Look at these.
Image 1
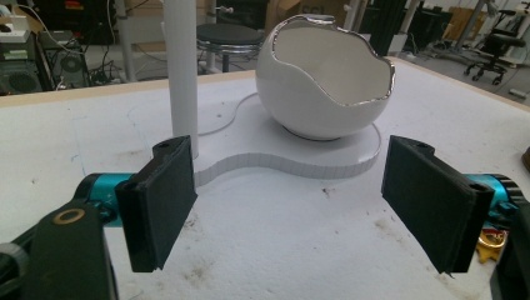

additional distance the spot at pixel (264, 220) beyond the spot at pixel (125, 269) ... 1.7 in.
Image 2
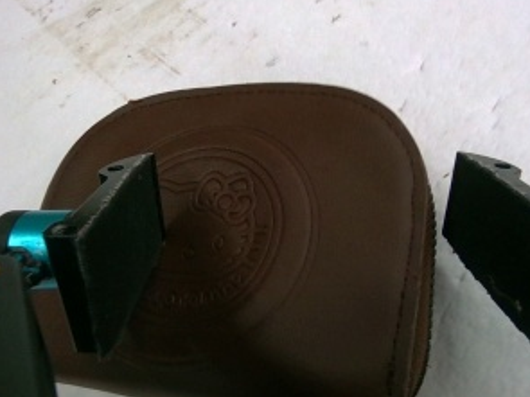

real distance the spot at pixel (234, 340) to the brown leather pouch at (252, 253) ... 0.8 in.
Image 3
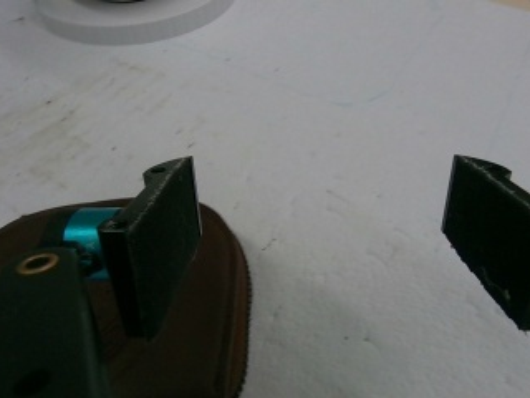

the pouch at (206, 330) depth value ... 5.5 in.
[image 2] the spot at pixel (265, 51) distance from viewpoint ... 6.2 in.
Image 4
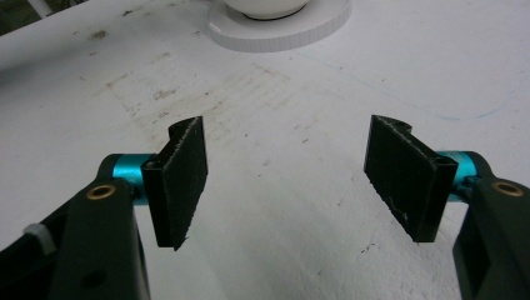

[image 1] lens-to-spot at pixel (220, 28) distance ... 47.0 in.
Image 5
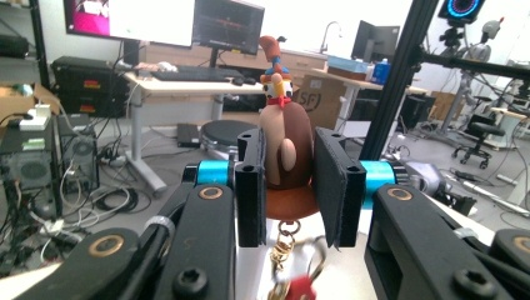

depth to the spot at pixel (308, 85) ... 104.5 in.
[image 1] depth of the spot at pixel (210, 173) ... 9.0 in.
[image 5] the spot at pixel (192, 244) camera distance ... 2.2 in.
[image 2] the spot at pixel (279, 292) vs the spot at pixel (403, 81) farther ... The spot at pixel (403, 81).
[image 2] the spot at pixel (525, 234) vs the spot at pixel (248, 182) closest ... The spot at pixel (525, 234).
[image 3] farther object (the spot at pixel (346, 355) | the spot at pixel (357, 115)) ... The spot at pixel (357, 115).
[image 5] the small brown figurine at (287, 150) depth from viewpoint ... 4.5 in.
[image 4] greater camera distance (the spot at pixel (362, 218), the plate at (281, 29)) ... The plate at (281, 29).
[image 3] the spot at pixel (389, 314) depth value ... 5.6 in.
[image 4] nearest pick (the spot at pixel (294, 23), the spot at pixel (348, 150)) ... The spot at pixel (348, 150).
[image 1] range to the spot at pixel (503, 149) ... 13.8 in.
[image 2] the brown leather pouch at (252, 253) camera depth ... 3.6 in.
